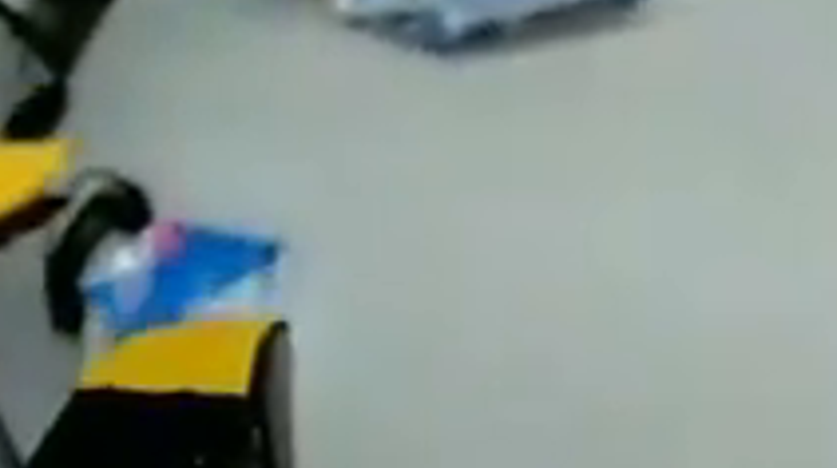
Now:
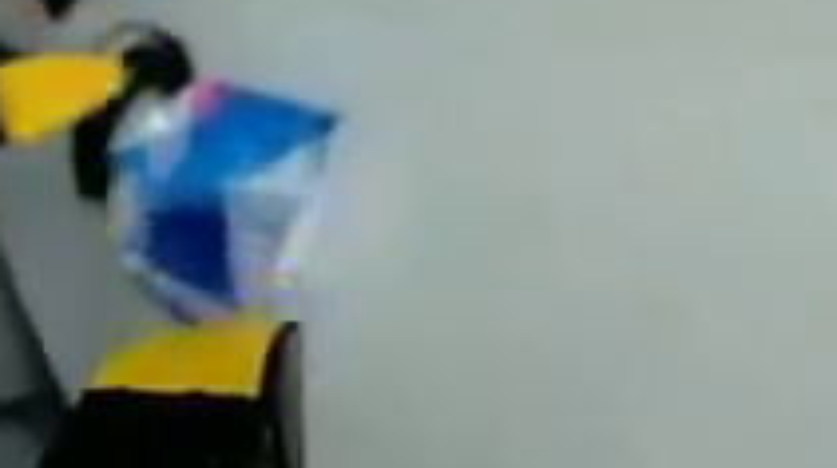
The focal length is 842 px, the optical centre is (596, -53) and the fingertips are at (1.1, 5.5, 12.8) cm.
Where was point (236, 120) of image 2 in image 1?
[193, 256]
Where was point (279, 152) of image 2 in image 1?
[233, 279]
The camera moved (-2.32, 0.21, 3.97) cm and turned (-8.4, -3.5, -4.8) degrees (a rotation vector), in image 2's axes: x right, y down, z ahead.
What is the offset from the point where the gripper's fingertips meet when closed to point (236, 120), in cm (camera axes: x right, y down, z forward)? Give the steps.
Match in image 1: (193, 256)
Lens distortion: too large to triangulate
Depth ≈ 33.4 cm
Right of the camera ≈ -15.5 cm
Down from the camera ≈ 7.5 cm
From the fingertips = (right, down, depth) − fingertips = (-15.5, 7.5, 33.4) − (1.1, 5.5, 12.8) = (-16.6, 2.0, 20.6) cm
Between the fingers? no
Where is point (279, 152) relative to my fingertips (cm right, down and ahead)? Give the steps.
Match in image 1: (233, 279)
Lens distortion: too large to triangulate
Depth ≈ 29.8 cm
Right of the camera ≈ -12.1 cm
Down from the camera ≈ 7.8 cm
From the fingertips = (right, down, depth) − fingertips = (-12.1, 7.8, 29.8) − (1.1, 5.5, 12.8) = (-13.2, 2.3, 17.0) cm
Between the fingers? no
